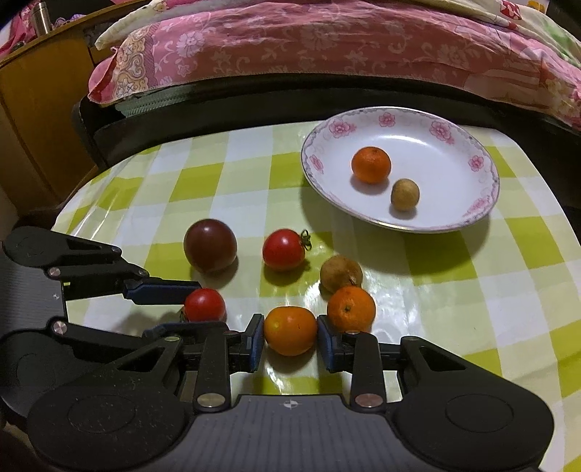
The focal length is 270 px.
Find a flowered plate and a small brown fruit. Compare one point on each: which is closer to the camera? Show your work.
Flowered plate: at (452, 169), depth ≈ 22.5 cm
Small brown fruit: at (340, 271), depth ≈ 17.4 cm
Comparison: 17.4 < 22.5
Closer: small brown fruit
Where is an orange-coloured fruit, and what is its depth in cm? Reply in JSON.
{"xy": [289, 326], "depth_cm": 13.1}
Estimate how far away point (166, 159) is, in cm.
32.0
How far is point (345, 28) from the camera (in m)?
0.22
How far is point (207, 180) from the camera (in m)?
0.28
